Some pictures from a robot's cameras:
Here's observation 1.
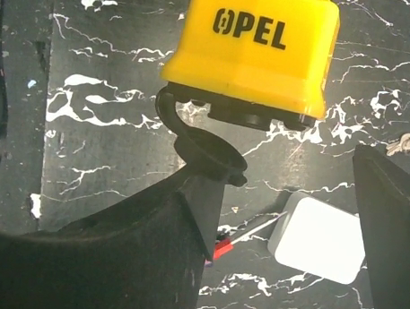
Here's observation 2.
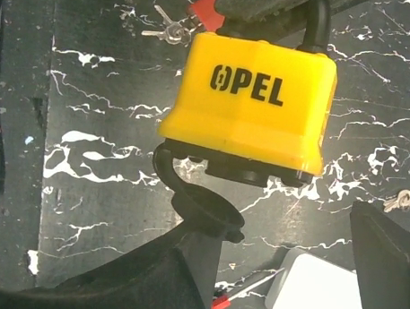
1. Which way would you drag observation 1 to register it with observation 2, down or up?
down
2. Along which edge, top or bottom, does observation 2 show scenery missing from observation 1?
top
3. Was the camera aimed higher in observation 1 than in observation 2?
no
